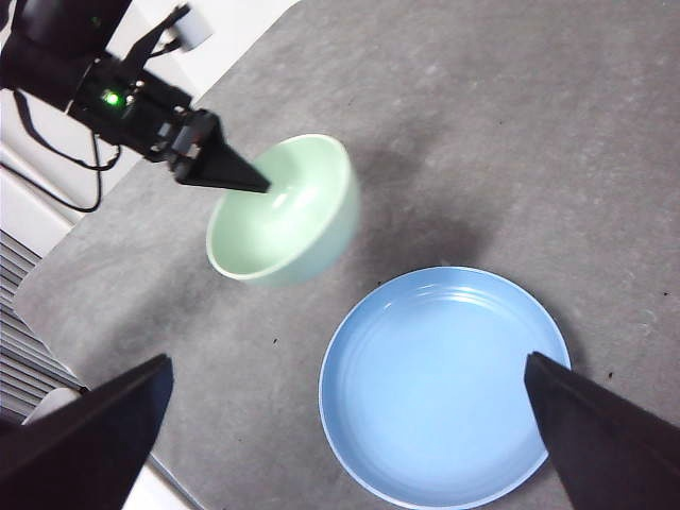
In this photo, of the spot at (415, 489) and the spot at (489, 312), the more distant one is the spot at (489, 312).
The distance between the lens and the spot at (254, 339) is 49.5cm.
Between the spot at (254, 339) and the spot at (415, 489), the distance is 22.3cm.
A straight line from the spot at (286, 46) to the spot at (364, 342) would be 63.5cm long.
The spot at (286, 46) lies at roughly 85.9cm from the camera.
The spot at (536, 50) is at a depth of 59.7cm.
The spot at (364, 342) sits 43.1cm from the camera.
